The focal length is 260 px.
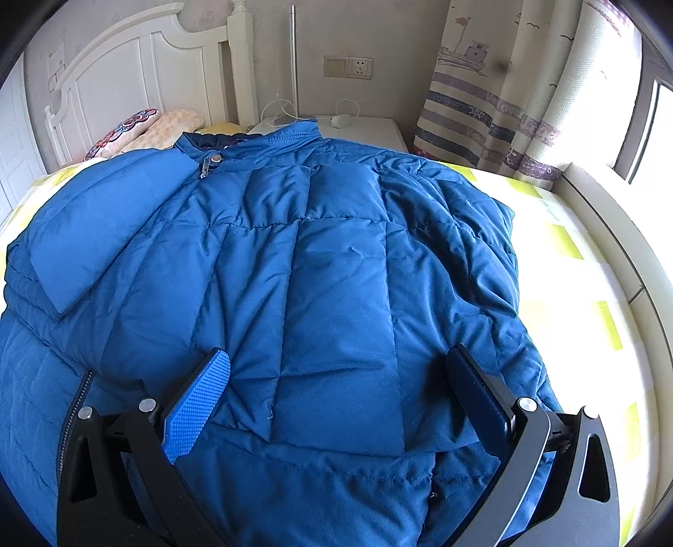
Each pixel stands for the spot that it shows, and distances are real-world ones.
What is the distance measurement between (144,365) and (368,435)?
104 mm

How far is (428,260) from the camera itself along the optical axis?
13.4 cm

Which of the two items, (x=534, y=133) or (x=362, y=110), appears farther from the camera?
(x=362, y=110)

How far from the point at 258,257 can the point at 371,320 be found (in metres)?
0.067

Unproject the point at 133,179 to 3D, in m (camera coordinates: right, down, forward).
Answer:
(-0.153, -0.075, 0.140)

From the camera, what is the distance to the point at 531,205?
0.794 feet

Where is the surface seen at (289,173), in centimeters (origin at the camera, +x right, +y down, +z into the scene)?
(-3.6, -7.7, 17.8)

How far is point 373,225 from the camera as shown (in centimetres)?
14.8

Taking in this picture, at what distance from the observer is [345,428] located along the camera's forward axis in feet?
0.293

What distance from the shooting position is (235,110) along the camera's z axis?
787 millimetres

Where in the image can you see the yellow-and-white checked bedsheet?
[564,295]

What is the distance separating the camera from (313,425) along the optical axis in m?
0.089

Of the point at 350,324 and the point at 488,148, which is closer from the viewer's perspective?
the point at 350,324

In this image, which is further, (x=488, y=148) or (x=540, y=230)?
(x=488, y=148)

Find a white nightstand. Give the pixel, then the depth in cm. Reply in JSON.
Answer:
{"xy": [370, 131], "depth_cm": 71.9}

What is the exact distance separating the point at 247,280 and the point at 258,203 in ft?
0.199

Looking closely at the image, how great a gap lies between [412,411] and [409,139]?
0.910 metres

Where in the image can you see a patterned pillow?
[126,131]

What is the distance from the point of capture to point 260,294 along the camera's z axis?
4.75 inches

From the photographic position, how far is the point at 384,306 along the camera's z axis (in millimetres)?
118

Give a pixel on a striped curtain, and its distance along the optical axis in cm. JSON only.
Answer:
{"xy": [505, 93], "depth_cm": 34.5}

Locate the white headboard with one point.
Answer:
(126, 55)
